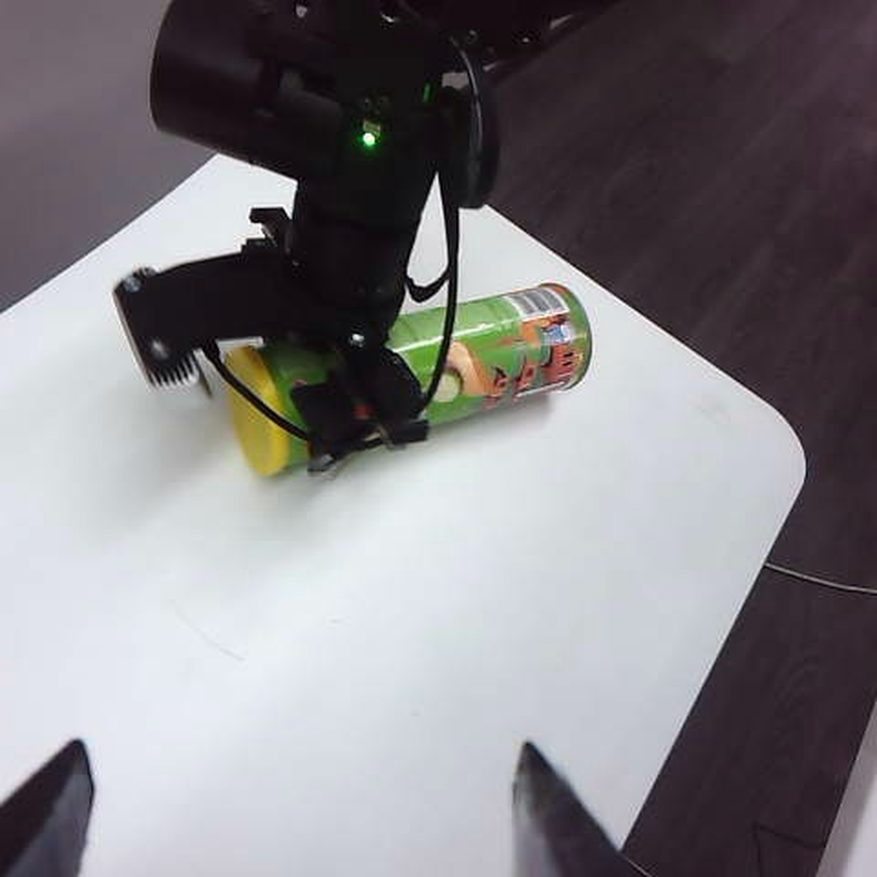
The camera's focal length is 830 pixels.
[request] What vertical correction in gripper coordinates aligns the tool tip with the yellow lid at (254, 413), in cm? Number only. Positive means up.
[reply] -11.3
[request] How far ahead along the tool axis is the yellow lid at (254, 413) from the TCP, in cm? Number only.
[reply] 31.0
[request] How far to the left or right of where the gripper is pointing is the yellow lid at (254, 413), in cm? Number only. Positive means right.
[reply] -5.8
